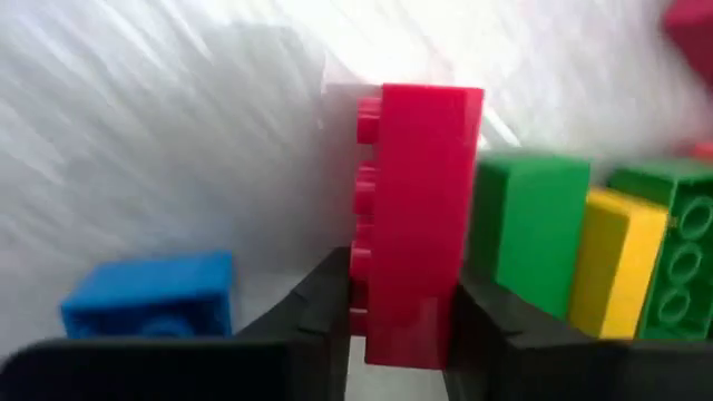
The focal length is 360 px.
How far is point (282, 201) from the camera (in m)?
0.101
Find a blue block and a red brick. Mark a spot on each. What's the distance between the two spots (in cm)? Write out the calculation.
Blue block: pixel (150, 292), depth ≈ 8.0 cm
Red brick: pixel (418, 201), depth ≈ 7.6 cm
Difference in the image plane ≈ 6.2 cm
Depth difference = 8.0 − 7.6 = 0.4 cm
Distance = √(difference in the image plane² + depth difference²) = √(6.2² + 0.4²) = 6.2 cm
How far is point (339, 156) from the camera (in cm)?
10.1
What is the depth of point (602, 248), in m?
0.107
